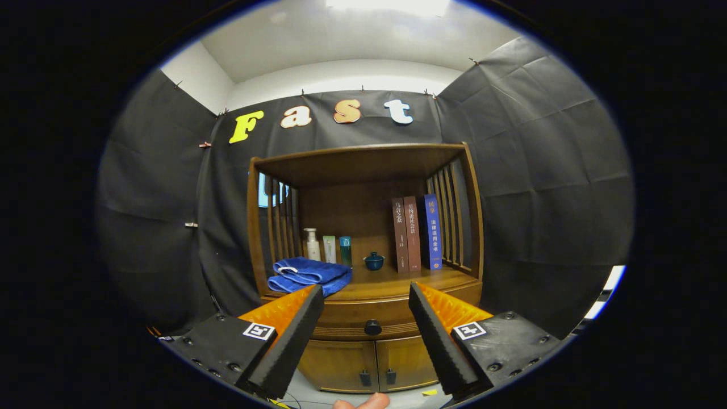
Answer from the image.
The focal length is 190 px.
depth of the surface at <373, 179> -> 0.693m
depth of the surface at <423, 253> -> 0.592m
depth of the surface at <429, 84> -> 1.290m
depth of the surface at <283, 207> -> 0.588m
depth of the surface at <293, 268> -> 0.438m
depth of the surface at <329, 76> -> 1.245m
